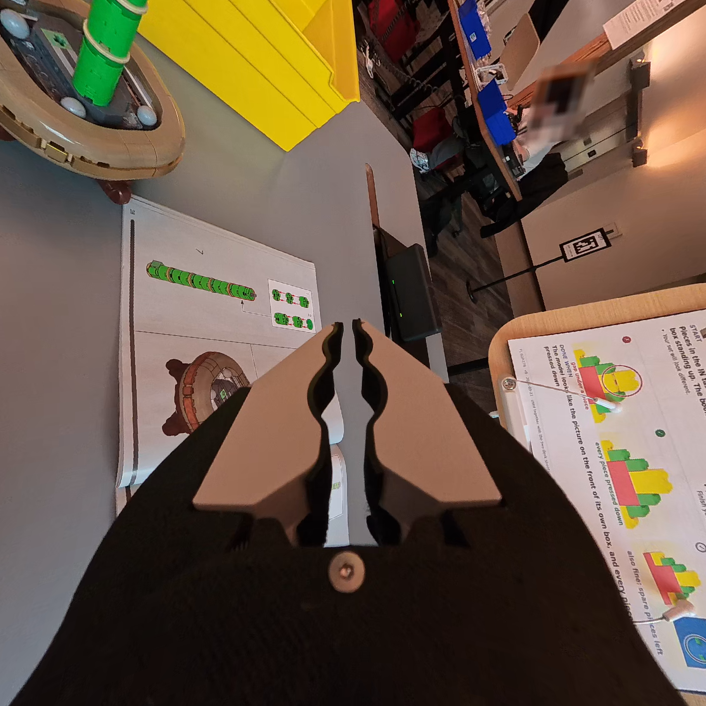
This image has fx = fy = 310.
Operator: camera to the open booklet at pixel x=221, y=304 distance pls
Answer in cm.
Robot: 25 cm.
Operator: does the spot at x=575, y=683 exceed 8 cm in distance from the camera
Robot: No.
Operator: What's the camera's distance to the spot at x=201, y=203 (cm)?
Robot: 26 cm.
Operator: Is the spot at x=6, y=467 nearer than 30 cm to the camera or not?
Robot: Yes.
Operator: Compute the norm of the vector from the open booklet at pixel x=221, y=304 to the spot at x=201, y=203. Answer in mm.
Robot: 90 mm.
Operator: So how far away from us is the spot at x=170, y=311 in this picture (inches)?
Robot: 9 in.
